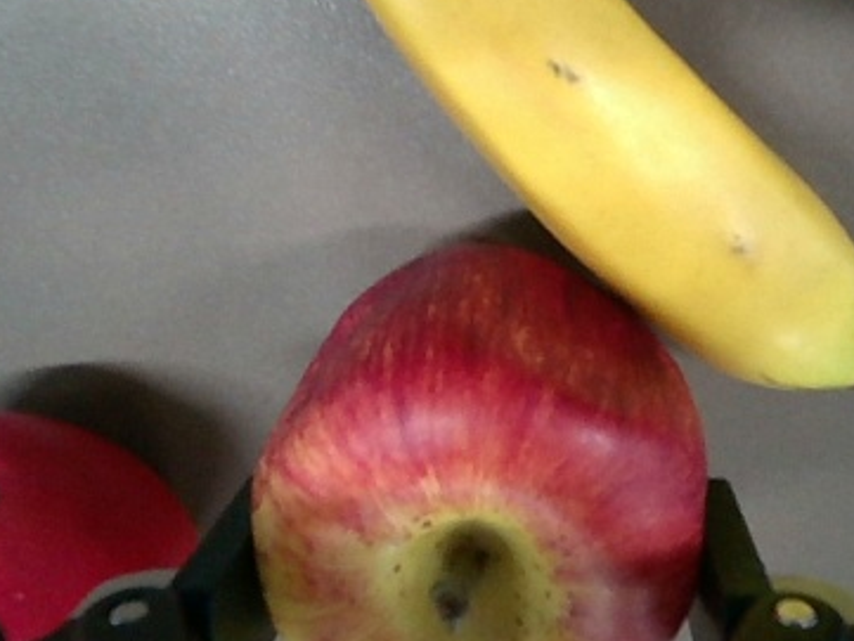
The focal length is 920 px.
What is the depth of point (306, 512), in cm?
12.3
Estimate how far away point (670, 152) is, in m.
0.139
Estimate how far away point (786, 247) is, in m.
0.144
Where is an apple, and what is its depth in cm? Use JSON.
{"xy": [481, 474], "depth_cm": 12.1}
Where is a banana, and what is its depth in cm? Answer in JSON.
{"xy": [618, 145], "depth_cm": 13.7}
